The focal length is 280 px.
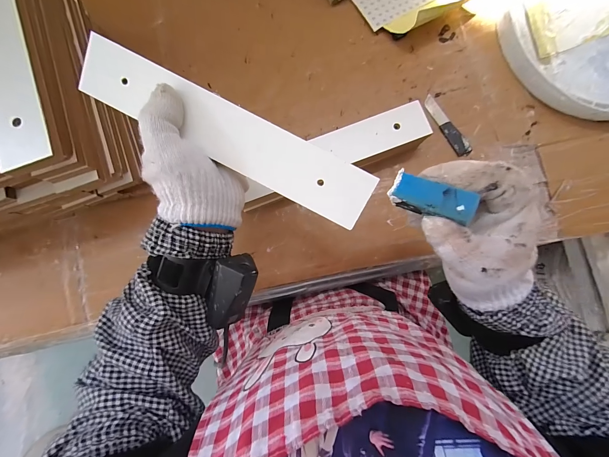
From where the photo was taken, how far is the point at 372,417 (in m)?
0.18

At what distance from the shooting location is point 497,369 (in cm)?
26.6

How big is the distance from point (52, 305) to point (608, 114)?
2.774 feet

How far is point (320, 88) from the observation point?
43.0 centimetres

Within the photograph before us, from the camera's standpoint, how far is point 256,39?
44.5cm

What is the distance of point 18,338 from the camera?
1.341 ft

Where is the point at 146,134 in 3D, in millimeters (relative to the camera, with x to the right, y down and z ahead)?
(-123, -73, 218)

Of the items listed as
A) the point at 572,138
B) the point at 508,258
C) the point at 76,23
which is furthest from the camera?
the point at 572,138

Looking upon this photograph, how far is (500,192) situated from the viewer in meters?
0.20

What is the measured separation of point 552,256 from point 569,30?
2.501ft

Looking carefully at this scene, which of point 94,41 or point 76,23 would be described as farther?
point 76,23

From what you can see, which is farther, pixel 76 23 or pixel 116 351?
pixel 76 23

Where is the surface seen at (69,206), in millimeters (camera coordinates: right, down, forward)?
(-320, -30, 380)

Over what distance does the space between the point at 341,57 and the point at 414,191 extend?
32.3cm

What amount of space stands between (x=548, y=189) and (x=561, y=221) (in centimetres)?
5.1

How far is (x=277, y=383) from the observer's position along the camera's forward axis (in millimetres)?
191

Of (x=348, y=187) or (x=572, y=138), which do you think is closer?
(x=348, y=187)

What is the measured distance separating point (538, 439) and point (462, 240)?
135mm

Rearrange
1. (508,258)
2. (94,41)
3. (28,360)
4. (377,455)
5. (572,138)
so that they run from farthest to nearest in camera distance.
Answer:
(28,360) > (572,138) > (94,41) > (508,258) > (377,455)

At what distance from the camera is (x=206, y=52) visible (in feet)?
1.45

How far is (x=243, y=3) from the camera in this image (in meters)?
0.45

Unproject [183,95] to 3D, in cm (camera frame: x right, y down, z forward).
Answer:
(-10.1, -11.1, 23.3)

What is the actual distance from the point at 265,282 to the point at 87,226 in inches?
11.04
